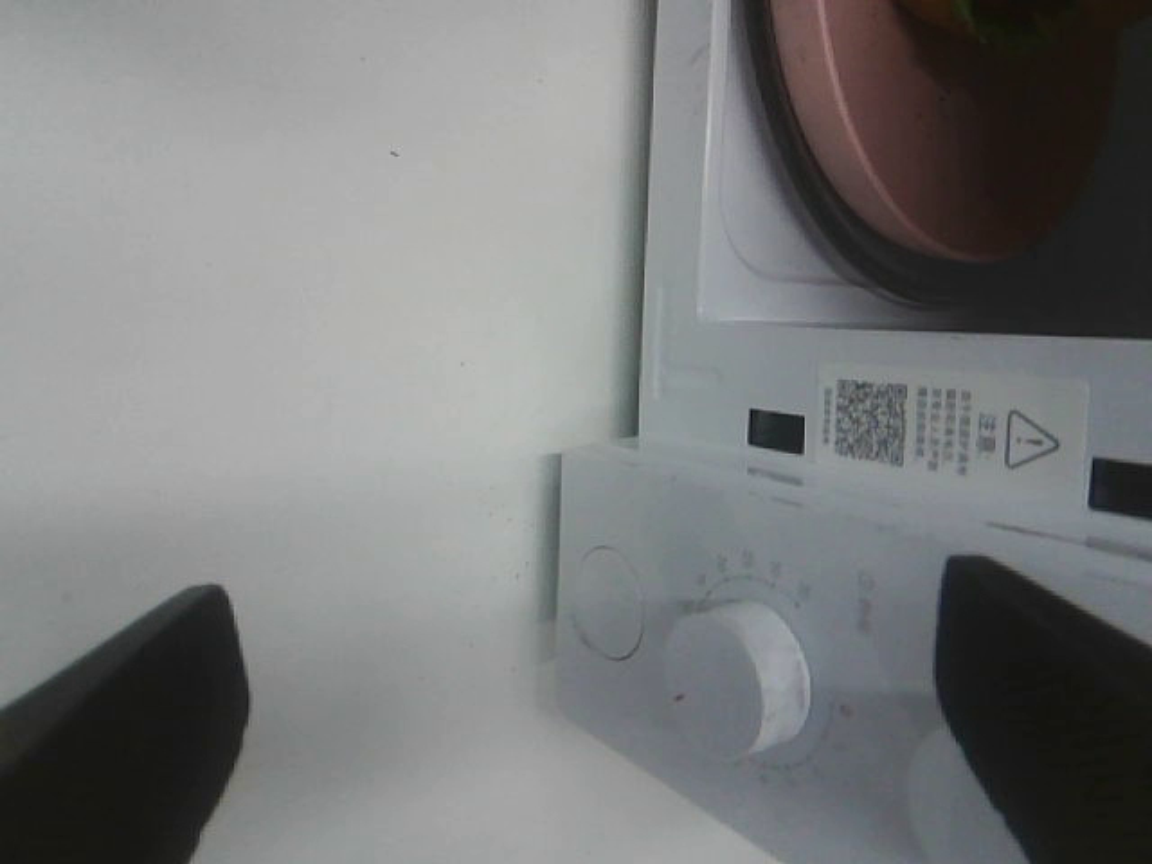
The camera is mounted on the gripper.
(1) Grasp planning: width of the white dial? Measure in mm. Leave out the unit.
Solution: 38
